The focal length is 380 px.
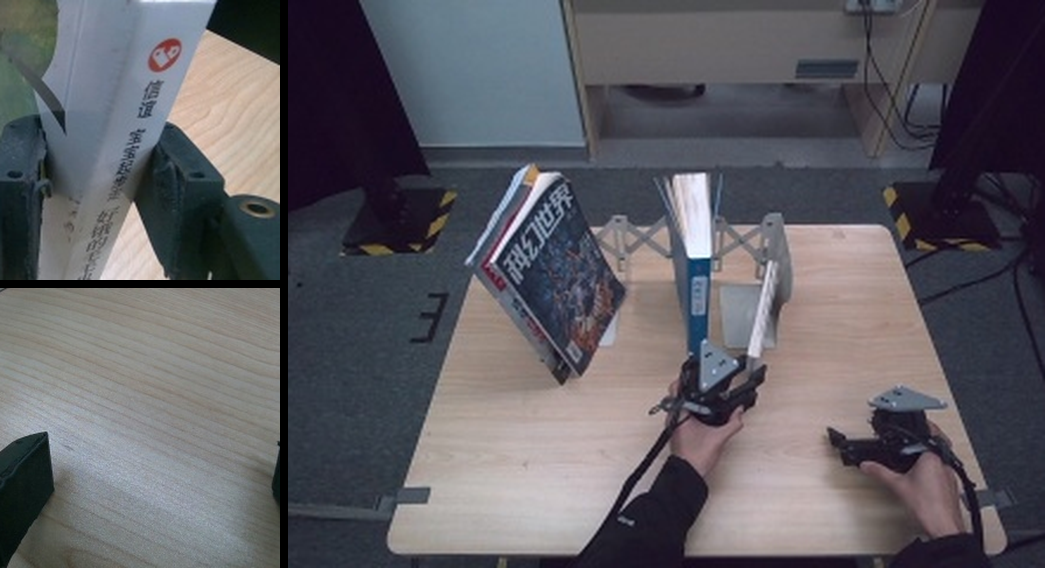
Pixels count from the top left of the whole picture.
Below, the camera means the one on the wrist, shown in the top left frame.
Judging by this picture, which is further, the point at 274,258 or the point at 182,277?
the point at 182,277

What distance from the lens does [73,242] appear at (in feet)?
0.303

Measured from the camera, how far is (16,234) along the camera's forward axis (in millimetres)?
72

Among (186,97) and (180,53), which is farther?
(186,97)

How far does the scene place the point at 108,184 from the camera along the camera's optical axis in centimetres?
8.4

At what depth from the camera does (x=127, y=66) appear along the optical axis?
65 mm

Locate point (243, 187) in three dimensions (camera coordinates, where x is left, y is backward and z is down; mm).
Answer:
(-57, -238, 27)

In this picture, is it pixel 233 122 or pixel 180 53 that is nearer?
pixel 180 53

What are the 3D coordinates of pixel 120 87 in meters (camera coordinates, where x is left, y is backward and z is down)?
(0.004, -0.068, -0.009)

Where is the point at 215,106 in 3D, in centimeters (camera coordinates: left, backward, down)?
(-5.3, -29.8, -2.5)

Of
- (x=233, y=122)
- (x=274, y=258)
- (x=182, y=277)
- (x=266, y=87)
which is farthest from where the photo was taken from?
(x=266, y=87)

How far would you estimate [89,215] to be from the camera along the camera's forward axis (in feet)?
0.292

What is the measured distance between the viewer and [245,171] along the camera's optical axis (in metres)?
0.250

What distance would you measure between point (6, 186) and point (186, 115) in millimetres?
217

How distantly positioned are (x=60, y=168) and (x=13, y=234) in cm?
2.2

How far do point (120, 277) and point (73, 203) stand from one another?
9.2 cm

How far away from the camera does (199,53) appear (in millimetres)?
362

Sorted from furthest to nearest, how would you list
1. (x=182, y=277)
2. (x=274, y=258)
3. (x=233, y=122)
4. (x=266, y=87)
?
(x=266, y=87), (x=233, y=122), (x=182, y=277), (x=274, y=258)

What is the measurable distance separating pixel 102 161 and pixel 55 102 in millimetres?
18

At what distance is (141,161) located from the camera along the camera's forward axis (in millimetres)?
86

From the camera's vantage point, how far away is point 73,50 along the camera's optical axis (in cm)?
7.5

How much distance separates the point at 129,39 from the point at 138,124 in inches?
0.75

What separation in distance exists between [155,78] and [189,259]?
38 mm
